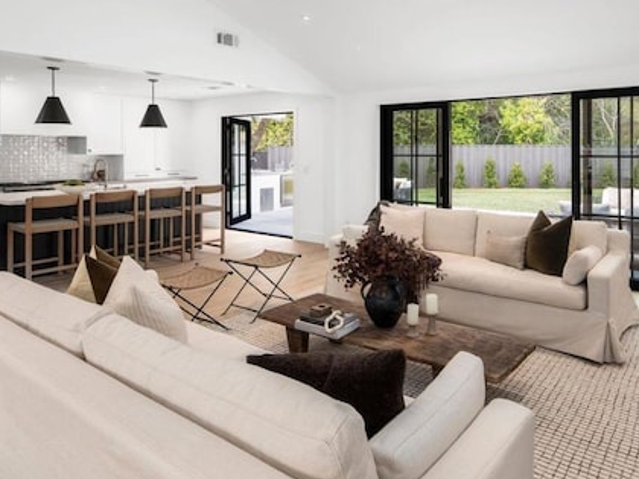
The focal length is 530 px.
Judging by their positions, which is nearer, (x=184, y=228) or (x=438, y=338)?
(x=438, y=338)

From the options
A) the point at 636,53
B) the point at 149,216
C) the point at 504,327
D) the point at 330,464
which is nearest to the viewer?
the point at 330,464

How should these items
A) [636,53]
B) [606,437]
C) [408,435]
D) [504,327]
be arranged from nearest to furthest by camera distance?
[408,435]
[606,437]
[504,327]
[636,53]

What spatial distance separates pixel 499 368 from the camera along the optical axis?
2504mm

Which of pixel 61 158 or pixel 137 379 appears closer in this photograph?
pixel 137 379

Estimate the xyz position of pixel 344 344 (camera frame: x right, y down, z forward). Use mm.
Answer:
(155, 623, 3136)

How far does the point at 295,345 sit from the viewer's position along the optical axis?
3.32m

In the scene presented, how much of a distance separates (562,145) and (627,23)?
7351mm

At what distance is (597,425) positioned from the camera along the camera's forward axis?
2594mm

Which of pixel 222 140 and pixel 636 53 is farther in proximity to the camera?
pixel 222 140

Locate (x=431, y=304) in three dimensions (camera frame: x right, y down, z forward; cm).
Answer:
(64, 37, 297)

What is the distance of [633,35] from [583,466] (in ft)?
12.7

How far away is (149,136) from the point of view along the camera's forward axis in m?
9.54

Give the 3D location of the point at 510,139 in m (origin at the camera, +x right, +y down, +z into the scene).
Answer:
(4.76, -2.50, 12.70)

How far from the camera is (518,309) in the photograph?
3719 millimetres

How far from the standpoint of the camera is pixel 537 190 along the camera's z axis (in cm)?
1145

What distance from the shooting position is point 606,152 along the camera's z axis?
200 inches

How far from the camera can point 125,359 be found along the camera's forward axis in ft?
4.89

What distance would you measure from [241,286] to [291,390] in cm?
437

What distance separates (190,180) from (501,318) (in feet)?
23.8

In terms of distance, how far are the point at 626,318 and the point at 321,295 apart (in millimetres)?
2290

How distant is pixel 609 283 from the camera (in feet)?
10.9

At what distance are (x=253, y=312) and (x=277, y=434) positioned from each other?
3590mm
